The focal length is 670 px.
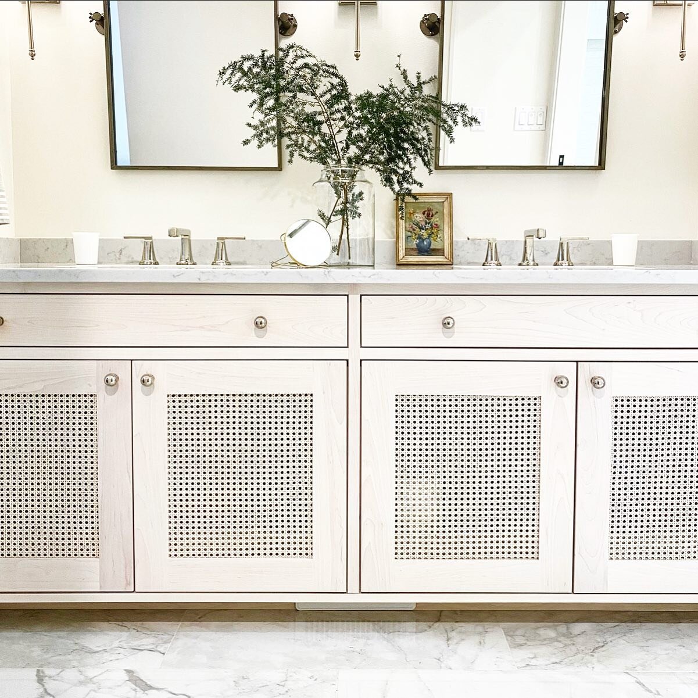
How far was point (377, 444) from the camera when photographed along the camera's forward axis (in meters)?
1.52

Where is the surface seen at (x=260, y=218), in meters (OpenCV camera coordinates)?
(-0.27, -0.40, 2.06)

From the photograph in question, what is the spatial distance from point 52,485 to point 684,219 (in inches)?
76.2

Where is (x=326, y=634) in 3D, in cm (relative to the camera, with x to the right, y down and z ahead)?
(-5, 68, 159)

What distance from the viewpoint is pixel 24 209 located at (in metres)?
2.06

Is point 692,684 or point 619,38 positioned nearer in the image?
point 692,684

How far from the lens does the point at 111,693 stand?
1.37 meters

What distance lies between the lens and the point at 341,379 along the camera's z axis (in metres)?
1.51

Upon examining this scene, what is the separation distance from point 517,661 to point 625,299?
846mm

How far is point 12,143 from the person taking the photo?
2.04 metres

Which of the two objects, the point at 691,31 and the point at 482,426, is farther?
the point at 691,31

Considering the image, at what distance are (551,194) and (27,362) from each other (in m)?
1.55

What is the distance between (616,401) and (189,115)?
1452 millimetres

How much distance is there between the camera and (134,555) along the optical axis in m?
1.54

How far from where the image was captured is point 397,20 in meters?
2.01

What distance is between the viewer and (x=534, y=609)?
68.6 inches

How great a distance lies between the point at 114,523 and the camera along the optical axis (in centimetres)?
153

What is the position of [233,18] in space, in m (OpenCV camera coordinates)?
(-0.34, -0.98, 1.99)

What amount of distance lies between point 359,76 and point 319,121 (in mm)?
217

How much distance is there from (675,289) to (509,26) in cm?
99

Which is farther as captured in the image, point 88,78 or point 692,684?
point 88,78
